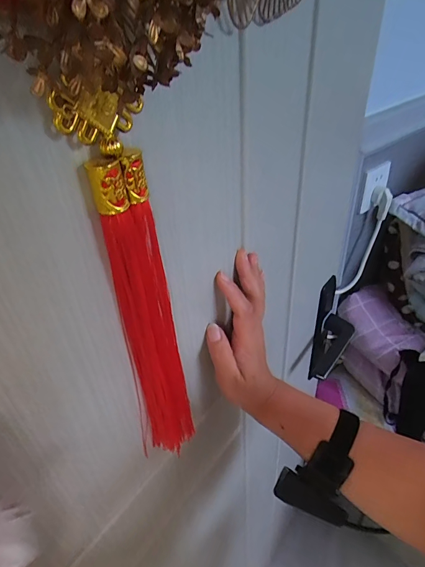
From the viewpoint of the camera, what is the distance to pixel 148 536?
1.365ft

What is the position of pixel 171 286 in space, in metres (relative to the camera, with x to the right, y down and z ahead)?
(-0.059, 0.004, 0.534)

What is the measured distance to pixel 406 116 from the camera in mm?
712

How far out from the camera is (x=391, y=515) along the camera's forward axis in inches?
13.13

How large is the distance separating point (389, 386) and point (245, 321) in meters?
0.63

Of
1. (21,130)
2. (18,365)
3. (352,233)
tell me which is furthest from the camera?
(352,233)

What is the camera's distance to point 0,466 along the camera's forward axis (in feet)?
0.70

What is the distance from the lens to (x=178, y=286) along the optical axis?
538 mm

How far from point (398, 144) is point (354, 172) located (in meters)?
0.17

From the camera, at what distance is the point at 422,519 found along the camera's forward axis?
0.32 metres

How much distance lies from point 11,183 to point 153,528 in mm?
406

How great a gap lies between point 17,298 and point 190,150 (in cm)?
25.9

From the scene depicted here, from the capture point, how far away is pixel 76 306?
0.22 metres

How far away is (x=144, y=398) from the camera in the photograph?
308 millimetres

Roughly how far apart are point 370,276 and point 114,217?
0.85 meters

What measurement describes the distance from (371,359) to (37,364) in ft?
2.57

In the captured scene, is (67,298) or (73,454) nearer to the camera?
(67,298)

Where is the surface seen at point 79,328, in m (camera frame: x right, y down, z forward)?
(-0.082, 0.028, 0.231)

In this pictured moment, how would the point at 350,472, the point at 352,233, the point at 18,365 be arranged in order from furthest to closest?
the point at 352,233
the point at 350,472
the point at 18,365

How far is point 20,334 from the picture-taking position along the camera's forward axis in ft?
0.65

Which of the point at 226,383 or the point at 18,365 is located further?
the point at 226,383

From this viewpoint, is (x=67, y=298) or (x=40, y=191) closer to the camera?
(x=40, y=191)

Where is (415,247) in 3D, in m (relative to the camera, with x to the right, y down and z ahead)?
(0.433, -0.077, 0.792)
